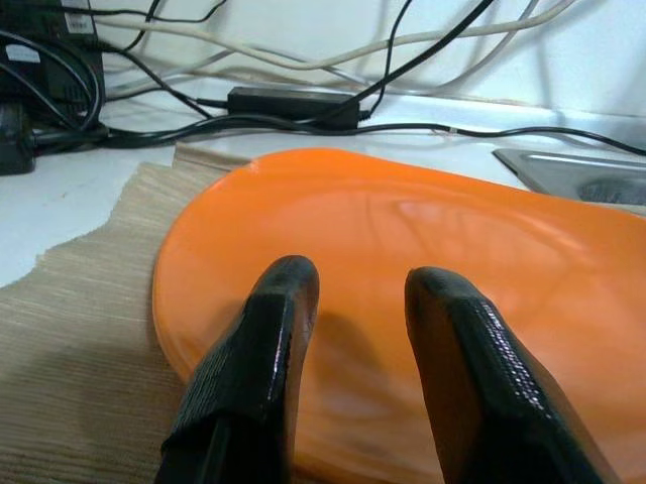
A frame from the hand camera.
nearer to lens (the spot at <151, 467> / the spot at <145, 196>): The spot at <151, 467>.
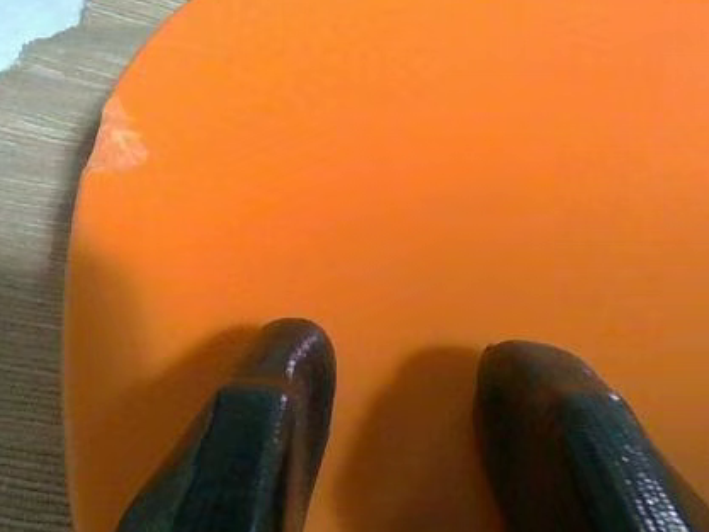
nearer to lens (the spot at <41, 451> / the spot at <328, 73>): The spot at <41, 451>.
